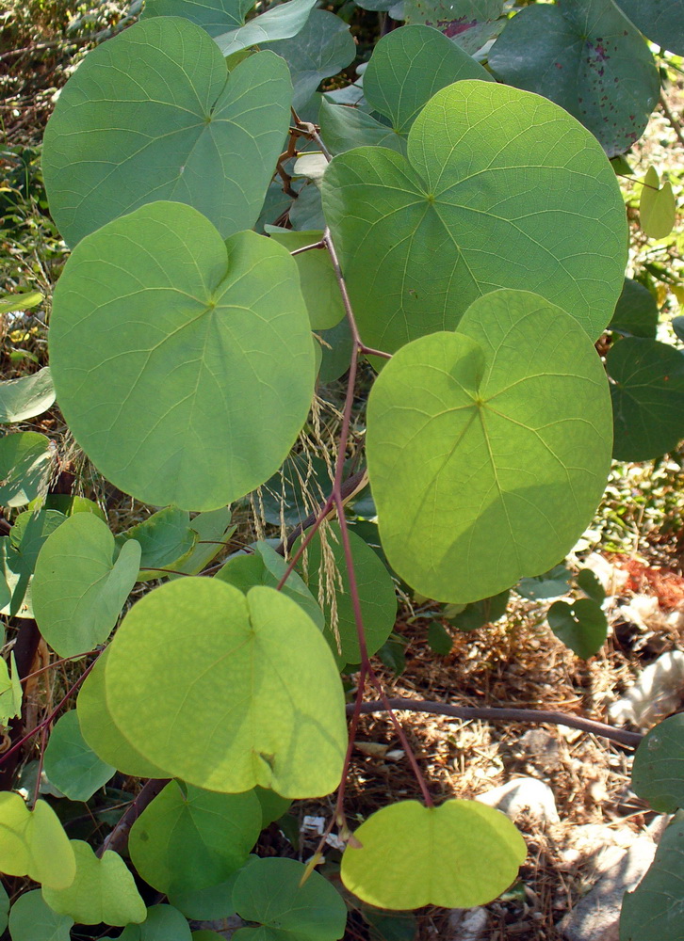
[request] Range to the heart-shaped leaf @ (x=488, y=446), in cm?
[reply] 34 cm
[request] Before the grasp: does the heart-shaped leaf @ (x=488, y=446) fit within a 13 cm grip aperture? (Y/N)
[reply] Y
